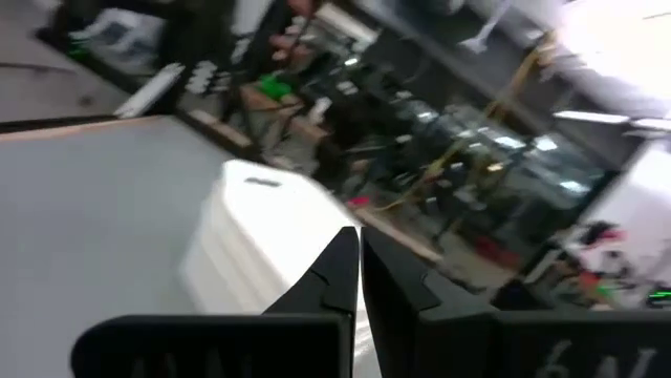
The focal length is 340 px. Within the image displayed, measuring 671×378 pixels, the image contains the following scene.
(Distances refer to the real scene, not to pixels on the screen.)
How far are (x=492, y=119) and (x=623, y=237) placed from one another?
1756 mm

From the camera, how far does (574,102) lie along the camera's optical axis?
3588 millimetres

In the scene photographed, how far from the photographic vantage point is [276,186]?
392mm

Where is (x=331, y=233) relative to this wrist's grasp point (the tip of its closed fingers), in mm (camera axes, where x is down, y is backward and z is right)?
(36, -298, -12)

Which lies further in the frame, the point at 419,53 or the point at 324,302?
the point at 419,53

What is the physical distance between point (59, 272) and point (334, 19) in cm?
366.9

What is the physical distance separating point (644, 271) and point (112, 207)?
4486 mm

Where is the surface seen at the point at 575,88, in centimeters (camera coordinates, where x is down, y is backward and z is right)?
(-103.4, -355.5, 253.1)

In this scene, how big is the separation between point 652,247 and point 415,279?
4553 millimetres

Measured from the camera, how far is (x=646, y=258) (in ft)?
10.958

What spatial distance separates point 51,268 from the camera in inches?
10.98

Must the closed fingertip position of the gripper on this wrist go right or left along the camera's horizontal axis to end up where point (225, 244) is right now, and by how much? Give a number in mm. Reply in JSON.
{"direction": "left", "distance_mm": 109}

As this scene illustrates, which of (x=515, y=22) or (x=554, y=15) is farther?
(x=515, y=22)

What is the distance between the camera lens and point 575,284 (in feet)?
10.546

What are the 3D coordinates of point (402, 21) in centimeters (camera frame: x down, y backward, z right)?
(-171.5, -353.1, 71.0)

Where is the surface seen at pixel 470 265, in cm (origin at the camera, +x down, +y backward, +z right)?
(84.9, -375.7, 150.3)

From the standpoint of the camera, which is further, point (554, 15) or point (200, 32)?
point (554, 15)

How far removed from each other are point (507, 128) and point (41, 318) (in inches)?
159.60

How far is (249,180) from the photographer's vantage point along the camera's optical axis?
0.357 metres

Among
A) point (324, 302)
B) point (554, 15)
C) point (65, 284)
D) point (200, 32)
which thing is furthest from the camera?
point (554, 15)

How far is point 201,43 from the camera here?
68.7cm

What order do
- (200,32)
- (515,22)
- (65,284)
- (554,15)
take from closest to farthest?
(65,284) < (200,32) < (554,15) < (515,22)

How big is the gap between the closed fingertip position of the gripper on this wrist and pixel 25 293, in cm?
28.2

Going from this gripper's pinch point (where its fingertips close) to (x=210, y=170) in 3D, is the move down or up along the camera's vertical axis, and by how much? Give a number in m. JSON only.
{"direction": "up", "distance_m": 0.050}

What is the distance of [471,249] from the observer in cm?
375.4

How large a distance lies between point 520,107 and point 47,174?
406.6 centimetres

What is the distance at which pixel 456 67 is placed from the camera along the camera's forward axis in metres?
3.580
